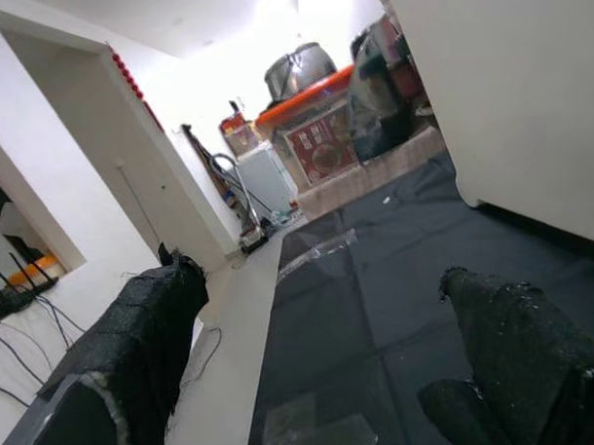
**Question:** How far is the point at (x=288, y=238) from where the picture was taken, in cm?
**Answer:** 87.4 cm.

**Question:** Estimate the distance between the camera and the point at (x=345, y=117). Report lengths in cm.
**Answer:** 117.0 cm.

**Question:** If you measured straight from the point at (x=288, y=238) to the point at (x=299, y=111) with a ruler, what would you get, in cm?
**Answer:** 47.7 cm.

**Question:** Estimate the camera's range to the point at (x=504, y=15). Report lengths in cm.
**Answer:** 32.0 cm.

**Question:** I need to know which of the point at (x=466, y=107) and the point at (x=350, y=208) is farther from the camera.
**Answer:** The point at (x=350, y=208).

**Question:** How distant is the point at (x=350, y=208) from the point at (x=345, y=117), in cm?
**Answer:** 44.4 cm.

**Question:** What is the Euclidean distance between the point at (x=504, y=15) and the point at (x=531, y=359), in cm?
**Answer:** 34.1 cm.

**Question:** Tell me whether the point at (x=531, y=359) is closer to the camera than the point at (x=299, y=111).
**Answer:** Yep.

